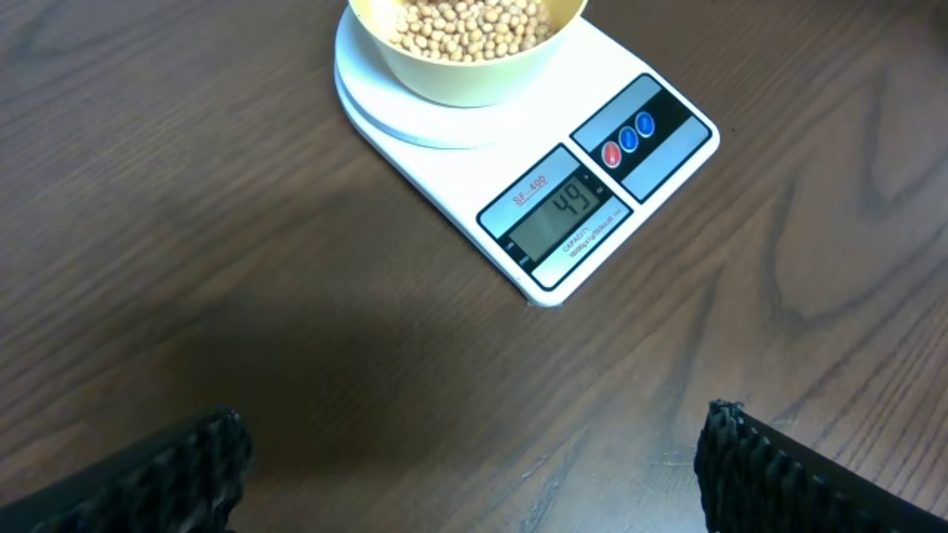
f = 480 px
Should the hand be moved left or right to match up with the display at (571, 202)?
The answer is right.
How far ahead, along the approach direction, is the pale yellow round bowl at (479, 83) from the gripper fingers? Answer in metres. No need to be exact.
0.17 m in the pointing direction.
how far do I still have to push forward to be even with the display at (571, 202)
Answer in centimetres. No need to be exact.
17 cm or so.
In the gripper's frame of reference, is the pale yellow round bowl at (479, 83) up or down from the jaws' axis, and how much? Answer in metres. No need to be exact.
Go 0.05 m up.
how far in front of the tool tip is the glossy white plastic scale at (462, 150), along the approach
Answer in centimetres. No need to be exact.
About 19 cm, forward only.
